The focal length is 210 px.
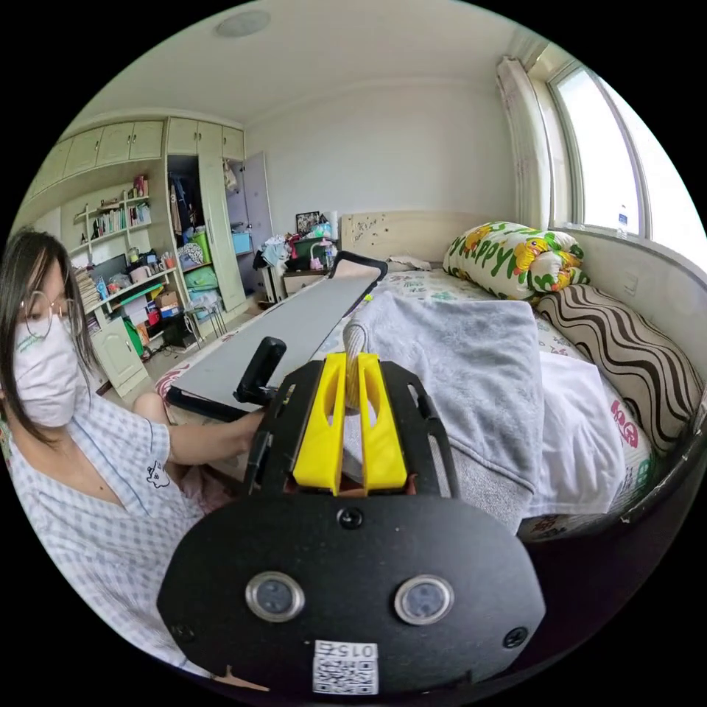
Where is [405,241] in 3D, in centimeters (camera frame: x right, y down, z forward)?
(61.2, -133.6, 213.9)

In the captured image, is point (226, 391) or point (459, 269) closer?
point (226, 391)

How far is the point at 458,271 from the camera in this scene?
1.596 m

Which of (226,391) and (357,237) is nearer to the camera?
(226,391)

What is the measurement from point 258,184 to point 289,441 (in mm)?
3609

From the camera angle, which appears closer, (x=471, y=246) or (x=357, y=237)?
(x=471, y=246)

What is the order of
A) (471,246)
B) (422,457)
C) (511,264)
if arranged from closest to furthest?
(422,457) < (511,264) < (471,246)

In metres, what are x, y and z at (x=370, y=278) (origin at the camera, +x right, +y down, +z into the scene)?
(0.163, -0.705, 1.751)

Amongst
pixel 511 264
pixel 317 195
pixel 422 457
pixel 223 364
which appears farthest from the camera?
pixel 317 195

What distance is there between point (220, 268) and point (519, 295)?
3.141 meters

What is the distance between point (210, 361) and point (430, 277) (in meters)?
1.716

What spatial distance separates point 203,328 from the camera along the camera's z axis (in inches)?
89.10

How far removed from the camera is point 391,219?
210.0 cm

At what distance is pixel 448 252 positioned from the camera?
5.385 ft

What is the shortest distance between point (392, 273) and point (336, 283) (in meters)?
0.621

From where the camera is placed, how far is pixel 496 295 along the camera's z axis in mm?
1169

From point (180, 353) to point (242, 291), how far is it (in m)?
1.312

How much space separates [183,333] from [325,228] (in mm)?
2067

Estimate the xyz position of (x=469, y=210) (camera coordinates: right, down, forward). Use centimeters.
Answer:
(132.5, -166.0, 178.3)

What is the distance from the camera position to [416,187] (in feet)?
6.079

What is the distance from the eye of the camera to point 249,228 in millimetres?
2641

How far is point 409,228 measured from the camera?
2.076 meters

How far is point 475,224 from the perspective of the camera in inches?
71.33
